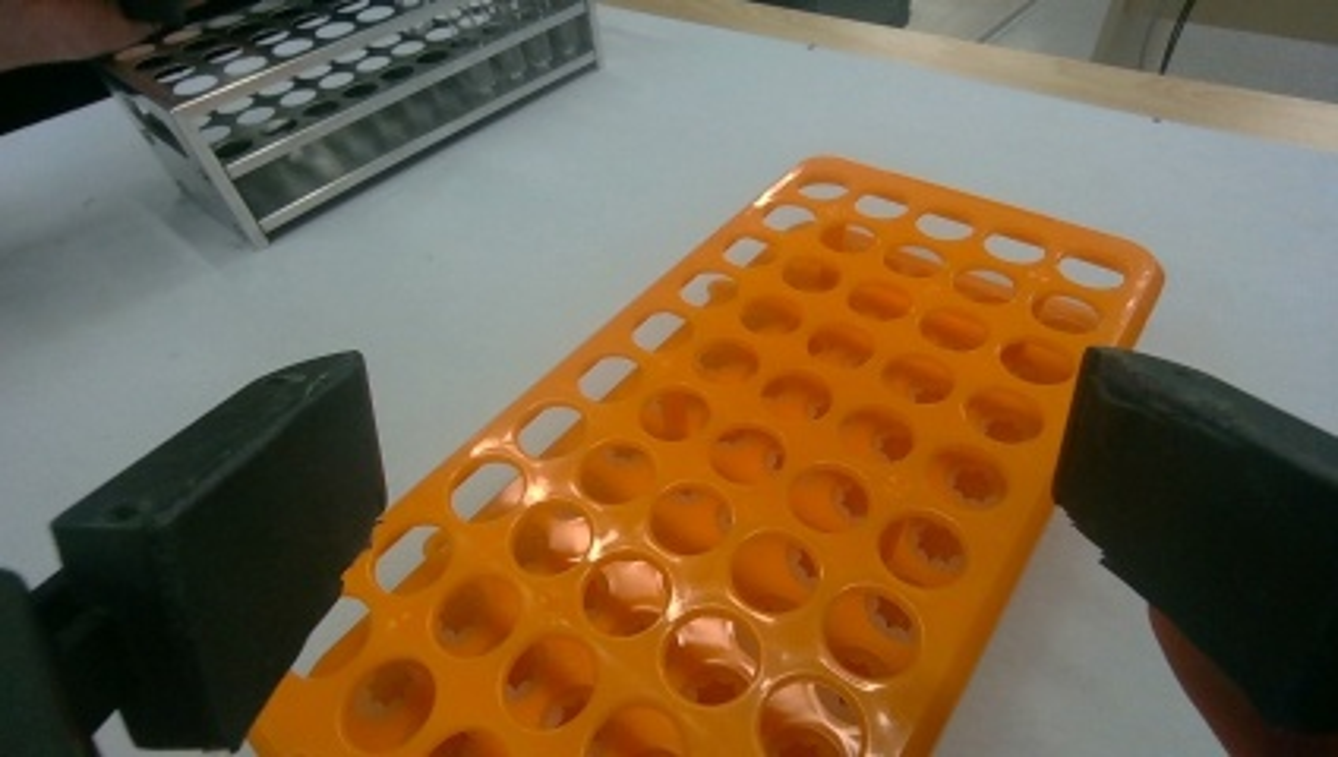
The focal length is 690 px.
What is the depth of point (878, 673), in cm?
13.0
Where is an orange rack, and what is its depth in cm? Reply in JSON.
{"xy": [695, 572], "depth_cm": 14.6}
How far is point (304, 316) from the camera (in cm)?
29.7
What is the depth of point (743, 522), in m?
0.153
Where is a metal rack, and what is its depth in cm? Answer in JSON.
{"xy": [295, 93], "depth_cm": 33.2}
